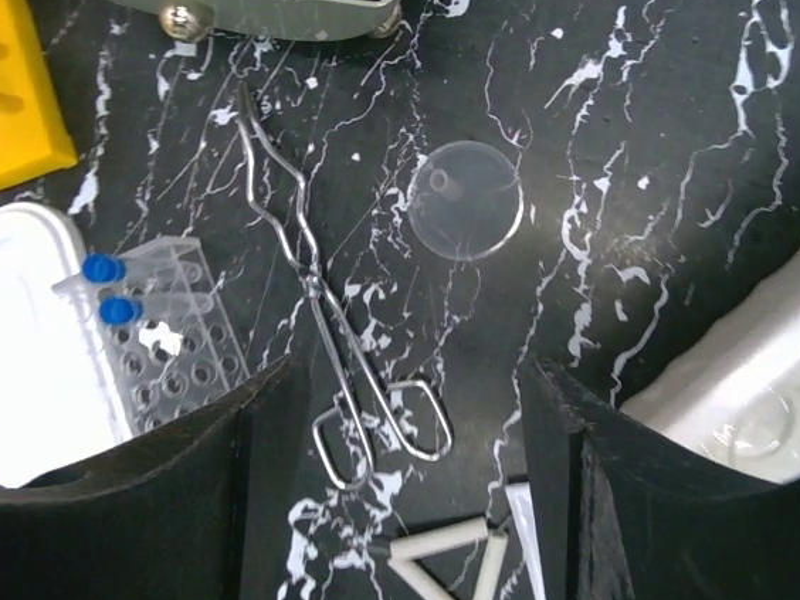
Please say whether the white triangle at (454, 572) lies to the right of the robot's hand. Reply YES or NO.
YES
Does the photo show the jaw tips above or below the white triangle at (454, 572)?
above
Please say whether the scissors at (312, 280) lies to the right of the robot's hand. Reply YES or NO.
NO
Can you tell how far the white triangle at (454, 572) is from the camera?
about 0.347 metres
